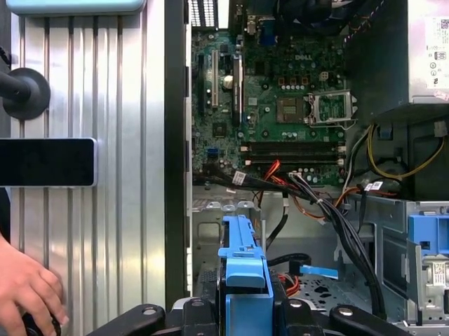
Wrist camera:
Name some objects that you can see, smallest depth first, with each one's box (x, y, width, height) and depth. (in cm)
black cable bundle: [267, 253, 44, 14]; 30.4 cm
black cable bundle: [357, 188, 11, 46]; 36.3 cm
black cable bundle: [266, 192, 22, 58]; 39.2 cm
green motherboard: [192, 31, 155, 155]; 43.4 cm
black smartphone: [0, 138, 98, 49]; 44.1 cm

